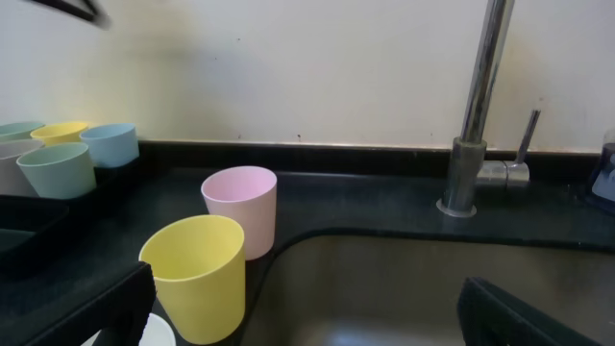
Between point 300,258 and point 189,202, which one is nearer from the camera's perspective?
point 300,258

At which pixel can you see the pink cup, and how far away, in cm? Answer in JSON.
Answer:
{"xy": [240, 211], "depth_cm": 30.0}

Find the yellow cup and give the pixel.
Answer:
(197, 274)

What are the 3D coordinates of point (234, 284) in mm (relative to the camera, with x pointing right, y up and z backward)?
(-55, -85, -245)

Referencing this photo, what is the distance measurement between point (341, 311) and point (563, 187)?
384 mm

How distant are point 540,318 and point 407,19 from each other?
43.9 cm

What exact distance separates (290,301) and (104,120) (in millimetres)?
448

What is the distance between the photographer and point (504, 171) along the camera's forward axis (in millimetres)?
386

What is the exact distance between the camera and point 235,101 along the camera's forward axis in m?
0.501

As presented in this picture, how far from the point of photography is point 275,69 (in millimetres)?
472

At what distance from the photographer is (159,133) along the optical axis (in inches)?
21.37

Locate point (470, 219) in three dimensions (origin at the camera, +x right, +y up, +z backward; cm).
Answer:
(21.2, -5.6, -40.4)

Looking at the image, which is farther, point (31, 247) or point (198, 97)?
point (198, 97)

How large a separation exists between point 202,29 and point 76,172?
261mm

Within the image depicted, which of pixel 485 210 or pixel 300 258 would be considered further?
pixel 485 210

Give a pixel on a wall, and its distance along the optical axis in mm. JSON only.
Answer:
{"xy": [287, 66], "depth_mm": 469}

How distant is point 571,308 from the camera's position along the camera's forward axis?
0.390 metres

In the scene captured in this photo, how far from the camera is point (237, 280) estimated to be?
0.817ft

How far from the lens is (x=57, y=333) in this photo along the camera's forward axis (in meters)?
0.061

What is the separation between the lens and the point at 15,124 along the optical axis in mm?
523
